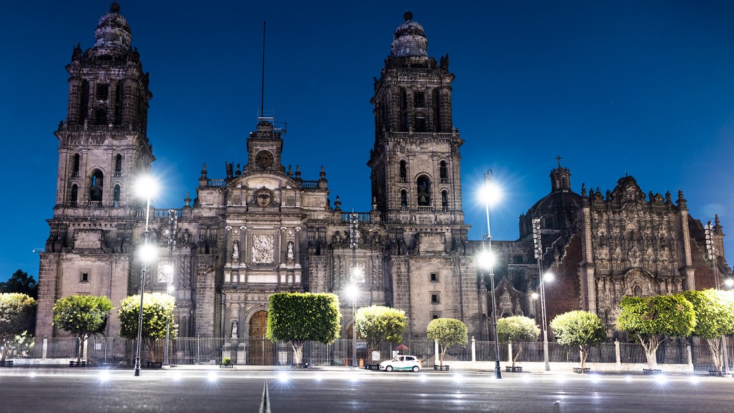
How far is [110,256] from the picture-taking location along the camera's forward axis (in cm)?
6196

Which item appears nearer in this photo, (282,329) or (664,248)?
(282,329)

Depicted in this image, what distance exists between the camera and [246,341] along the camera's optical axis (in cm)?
5969

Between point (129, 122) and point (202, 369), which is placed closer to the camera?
point (202, 369)

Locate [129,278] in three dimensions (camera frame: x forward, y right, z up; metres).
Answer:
(61.75, -21.65, -6.56)

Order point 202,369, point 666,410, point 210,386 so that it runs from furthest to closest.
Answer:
point 202,369
point 210,386
point 666,410

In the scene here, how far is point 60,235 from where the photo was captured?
62.7 meters

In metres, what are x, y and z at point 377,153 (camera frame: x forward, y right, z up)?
(71.74, 1.08, 5.60)

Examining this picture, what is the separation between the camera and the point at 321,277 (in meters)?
62.9

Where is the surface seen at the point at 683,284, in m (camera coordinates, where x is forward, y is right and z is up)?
(64.80, 29.62, -7.28)

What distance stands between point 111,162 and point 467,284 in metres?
35.9

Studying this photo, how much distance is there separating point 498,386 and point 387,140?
129 ft

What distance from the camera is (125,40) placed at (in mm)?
70493

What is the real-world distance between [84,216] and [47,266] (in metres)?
5.55

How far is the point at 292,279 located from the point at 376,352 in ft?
41.1

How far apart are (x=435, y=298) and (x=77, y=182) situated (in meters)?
35.7

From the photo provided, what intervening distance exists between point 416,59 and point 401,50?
2343mm

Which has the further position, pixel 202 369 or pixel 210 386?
pixel 202 369

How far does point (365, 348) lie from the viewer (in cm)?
5904

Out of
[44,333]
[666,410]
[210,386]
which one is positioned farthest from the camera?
[44,333]

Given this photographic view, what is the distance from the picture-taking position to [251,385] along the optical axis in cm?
3072

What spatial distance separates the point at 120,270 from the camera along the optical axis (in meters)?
61.8

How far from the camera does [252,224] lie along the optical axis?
63.6 metres
